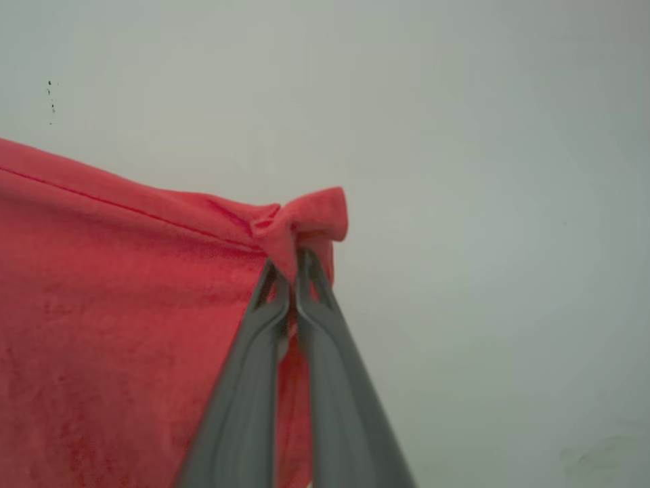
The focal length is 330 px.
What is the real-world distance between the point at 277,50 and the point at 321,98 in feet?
0.251

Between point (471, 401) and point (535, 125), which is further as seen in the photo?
point (471, 401)

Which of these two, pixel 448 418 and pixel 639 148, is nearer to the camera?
pixel 639 148

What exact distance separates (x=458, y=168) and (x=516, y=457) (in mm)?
359

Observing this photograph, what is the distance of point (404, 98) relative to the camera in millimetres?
367

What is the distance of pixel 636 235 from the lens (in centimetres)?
35.2

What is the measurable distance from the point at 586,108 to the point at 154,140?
18.11 inches

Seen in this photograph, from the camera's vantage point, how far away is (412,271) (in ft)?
1.227

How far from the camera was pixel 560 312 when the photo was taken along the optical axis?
37.4 cm

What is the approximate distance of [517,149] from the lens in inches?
13.42

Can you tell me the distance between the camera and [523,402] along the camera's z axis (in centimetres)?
40.2

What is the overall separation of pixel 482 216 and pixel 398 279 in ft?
0.349

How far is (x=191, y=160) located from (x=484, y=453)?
1.639 feet

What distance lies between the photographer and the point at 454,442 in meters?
0.422

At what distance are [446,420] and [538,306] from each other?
0.564 feet

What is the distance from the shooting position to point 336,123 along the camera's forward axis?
0.359 m

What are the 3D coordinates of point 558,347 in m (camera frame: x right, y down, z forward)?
(0.253, 0.112, 0.384)

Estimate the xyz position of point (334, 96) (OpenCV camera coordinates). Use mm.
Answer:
(10, -163, 367)

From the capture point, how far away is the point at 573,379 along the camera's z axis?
39.2 centimetres

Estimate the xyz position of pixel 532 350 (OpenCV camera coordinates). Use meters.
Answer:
(0.227, 0.117, 0.386)

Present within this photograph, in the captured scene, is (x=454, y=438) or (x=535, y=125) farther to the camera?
(x=454, y=438)
